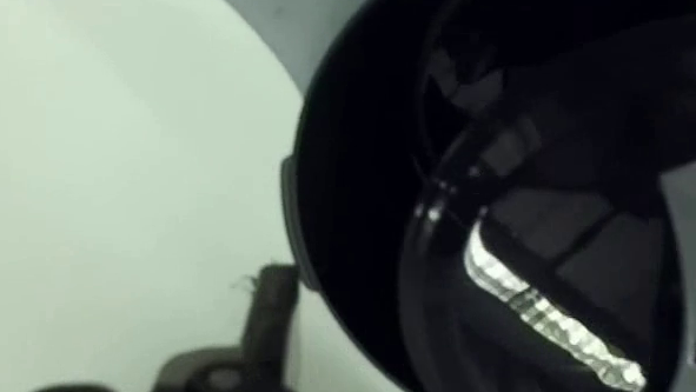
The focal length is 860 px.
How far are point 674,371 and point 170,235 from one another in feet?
0.62

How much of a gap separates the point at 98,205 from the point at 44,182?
22 mm

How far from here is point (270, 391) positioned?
116 millimetres

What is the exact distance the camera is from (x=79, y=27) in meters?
0.28

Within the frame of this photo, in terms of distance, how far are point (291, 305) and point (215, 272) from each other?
0.555 ft

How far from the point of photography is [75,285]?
0.33 metres

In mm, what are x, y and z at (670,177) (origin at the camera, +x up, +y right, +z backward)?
(3, 58, -155)

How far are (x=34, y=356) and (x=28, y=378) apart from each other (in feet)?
0.04

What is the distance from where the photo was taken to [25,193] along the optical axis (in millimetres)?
317

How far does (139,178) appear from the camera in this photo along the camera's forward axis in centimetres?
30.2

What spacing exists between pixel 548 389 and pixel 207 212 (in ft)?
0.51

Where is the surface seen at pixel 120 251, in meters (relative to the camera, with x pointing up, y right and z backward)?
(-0.020, -0.083, -0.315)

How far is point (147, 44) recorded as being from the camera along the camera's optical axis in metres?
0.28

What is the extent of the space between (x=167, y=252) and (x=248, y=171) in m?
0.05

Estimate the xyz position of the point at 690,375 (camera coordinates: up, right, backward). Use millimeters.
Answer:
(-34, 64, -163)

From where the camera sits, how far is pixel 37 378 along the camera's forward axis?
0.35 metres

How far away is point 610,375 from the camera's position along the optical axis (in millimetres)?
171

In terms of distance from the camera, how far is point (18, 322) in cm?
34.1
